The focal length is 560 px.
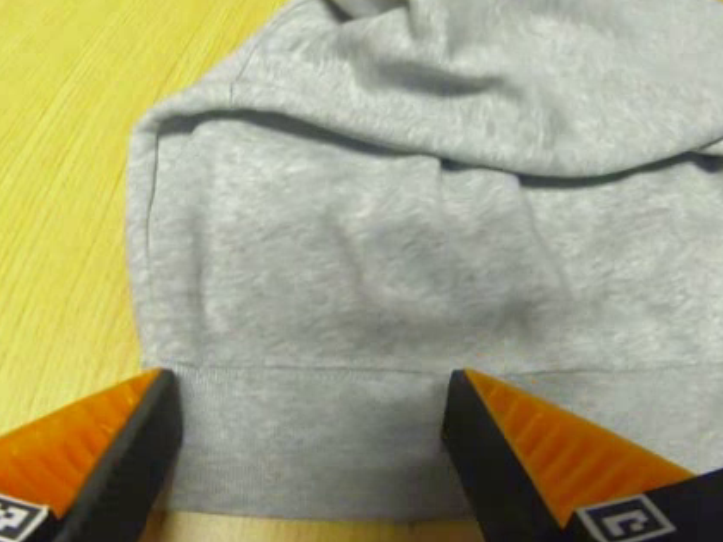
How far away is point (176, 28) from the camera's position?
9.40 inches

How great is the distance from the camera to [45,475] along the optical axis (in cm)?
9.1

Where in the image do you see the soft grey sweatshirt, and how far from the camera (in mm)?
[519, 219], 189 mm

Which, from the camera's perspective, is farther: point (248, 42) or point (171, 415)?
point (248, 42)

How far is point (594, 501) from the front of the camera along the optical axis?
0.295 feet

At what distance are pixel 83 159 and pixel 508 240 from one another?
6.40 inches

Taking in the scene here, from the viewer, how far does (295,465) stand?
0.15m

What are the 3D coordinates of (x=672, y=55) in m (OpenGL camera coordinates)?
(0.183, 0.127, -0.258)

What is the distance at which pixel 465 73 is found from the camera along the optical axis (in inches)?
7.65

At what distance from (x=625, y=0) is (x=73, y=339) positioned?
0.35 metres

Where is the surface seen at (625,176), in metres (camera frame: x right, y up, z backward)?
(0.111, 0.039, -0.208)

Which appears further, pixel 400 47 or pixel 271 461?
pixel 400 47

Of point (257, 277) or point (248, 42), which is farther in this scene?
point (248, 42)

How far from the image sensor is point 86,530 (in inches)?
3.18

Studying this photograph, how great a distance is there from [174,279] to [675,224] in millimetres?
194

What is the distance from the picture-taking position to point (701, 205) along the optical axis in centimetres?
20.9

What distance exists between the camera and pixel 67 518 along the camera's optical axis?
0.08m

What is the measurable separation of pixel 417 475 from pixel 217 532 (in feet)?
0.19
